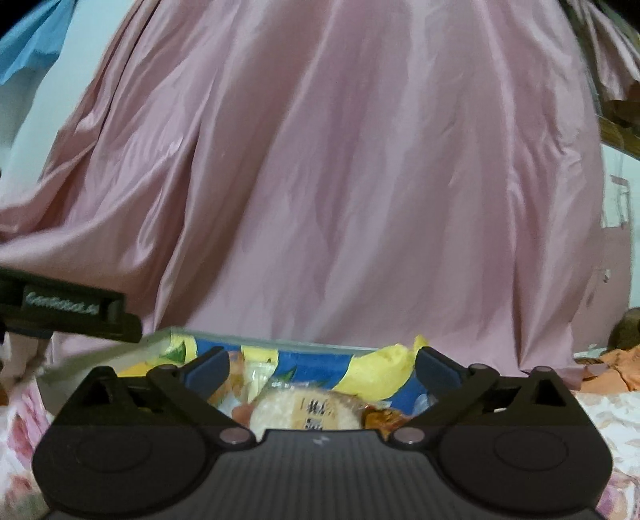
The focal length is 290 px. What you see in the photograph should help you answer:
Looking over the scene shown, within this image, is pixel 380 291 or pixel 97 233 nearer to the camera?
pixel 97 233

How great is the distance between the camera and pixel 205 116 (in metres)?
0.354

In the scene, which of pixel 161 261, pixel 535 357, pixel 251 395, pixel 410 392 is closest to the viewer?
pixel 251 395

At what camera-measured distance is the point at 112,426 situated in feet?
0.159

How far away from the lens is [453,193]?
1.367ft

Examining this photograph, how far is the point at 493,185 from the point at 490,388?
1.590ft

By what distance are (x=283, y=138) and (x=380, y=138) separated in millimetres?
179

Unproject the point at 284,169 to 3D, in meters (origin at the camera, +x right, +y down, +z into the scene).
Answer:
(-0.065, -0.183, 0.476)

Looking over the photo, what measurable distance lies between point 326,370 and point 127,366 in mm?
255

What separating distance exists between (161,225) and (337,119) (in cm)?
32.2

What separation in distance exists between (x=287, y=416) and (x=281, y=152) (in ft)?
1.421

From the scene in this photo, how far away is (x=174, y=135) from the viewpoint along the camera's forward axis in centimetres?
40.1

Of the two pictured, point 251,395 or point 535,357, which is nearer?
point 251,395

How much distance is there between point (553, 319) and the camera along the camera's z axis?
420mm

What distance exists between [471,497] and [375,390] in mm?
300

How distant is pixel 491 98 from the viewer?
0.411 m

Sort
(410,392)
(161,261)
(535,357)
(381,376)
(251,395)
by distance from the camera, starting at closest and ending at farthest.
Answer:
(251,395) < (410,392) < (381,376) < (161,261) < (535,357)

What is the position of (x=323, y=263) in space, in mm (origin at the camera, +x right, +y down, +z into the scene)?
(1, -22, 443)

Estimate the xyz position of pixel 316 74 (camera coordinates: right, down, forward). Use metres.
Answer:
(-0.011, -0.387, 0.467)

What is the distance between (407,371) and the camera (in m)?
0.321

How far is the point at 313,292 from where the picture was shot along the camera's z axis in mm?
447

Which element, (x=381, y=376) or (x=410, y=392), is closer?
(x=410, y=392)

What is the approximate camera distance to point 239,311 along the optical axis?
464mm
